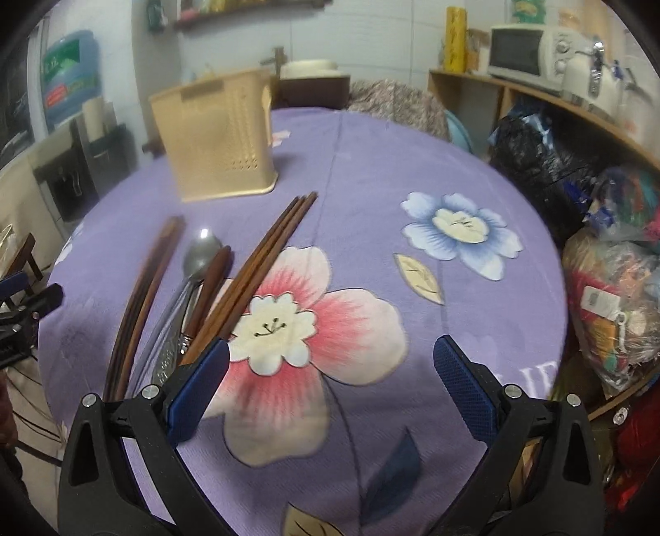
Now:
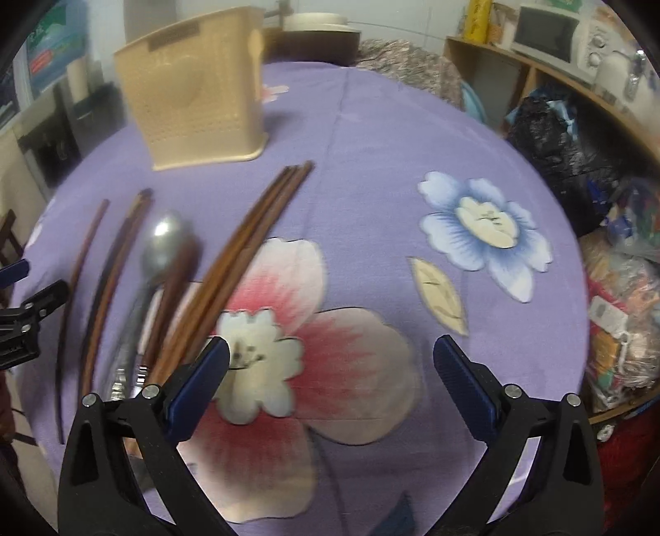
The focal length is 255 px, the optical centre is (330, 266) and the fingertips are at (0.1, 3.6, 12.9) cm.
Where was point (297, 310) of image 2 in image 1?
[310, 292]
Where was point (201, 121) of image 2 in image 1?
[226, 161]
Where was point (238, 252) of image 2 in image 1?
[263, 258]
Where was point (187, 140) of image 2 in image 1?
[213, 177]
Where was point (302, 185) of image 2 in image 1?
[309, 209]
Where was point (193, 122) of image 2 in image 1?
[218, 162]
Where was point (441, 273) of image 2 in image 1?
[420, 263]
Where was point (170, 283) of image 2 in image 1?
[208, 280]
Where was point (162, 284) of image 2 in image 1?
[202, 281]
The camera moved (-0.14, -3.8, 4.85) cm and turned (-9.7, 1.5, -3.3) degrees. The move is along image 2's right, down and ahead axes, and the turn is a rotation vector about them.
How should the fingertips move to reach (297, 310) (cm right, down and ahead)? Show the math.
Match in image 1: (310, 292)
Lens distortion: small
Without the rotation = (310, 292) rotated by (9.7, -1.5, 3.3) degrees = (303, 247)
Shift in y = 247 − 310 = -63 px
Pixels from centre = 247 − 266 = -19 px
Depth = (focal length × move down − pixels from centre × move ahead) ÷ shift = (255 × (-3.8) − (-19) × 4.85) ÷ (-63) = (-969 − (-92.15)) ÷ (-63) = -876.85 ÷ (-63) = 13.9 cm
Right of the camera = (x − centre x) × depth ÷ focal length = (297 − 330) × 13.9 ÷ 255 = -1.8 cm
Down from the camera = (y − centre y) × depth ÷ focal length = (310 − 266) × 13.9 ÷ 255 = 2.4 cm
Offset = (right, down, depth) − fingertips = (-1.8, 2.4, 13.9) − (0.1, 3.6, 12.9) = (-1.9, -1.2, 1.0) cm
Would closing now pinch that exact spot? maybe
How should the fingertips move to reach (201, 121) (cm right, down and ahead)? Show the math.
Match in image 1: (226, 161)
Lens distortion: too large to triangulate
Depth ≈ 18.6 cm
Right of the camera ≈ -12.0 cm
Down from the camera ≈ -13.4 cm
Offset = (right, down, depth) − fingertips = (-12.0, -13.4, 18.6) − (0.1, 3.6, 12.9) = (-12.1, -17.0, 5.7) cm
Would closing now pinch that exact spot? no
